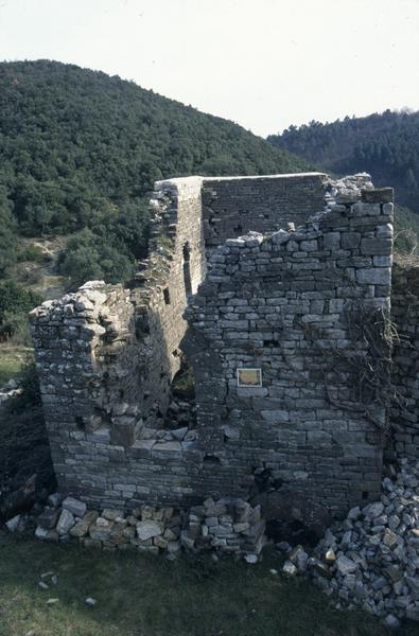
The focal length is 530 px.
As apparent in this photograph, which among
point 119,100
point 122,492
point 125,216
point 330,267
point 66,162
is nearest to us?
point 330,267

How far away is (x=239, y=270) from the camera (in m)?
6.34

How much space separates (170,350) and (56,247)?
26838 mm

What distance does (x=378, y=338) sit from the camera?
620 centimetres

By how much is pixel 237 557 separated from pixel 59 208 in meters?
33.3

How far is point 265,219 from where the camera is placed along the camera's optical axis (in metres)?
12.3

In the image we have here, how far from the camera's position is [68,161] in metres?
41.5

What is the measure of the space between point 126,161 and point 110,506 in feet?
121

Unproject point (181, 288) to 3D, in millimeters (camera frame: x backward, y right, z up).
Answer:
(-11219, -585, 619)

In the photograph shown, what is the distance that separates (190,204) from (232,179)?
4.33 ft

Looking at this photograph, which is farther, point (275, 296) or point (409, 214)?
point (409, 214)

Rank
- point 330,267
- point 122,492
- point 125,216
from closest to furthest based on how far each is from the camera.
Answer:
1. point 330,267
2. point 122,492
3. point 125,216

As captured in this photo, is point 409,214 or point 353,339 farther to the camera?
point 409,214

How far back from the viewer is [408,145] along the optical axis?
5197 centimetres

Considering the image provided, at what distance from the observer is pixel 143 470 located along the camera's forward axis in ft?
24.1

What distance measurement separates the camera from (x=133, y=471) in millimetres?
7387

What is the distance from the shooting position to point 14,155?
41.2 m

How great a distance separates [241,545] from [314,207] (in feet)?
25.7

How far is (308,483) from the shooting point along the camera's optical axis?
6926mm

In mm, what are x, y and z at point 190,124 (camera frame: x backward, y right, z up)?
(-48031, -1735, 17591)

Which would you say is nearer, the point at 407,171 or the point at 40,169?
the point at 40,169

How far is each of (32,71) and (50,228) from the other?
3197 centimetres

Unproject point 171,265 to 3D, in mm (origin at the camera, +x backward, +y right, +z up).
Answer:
(-10234, -739, 1017)
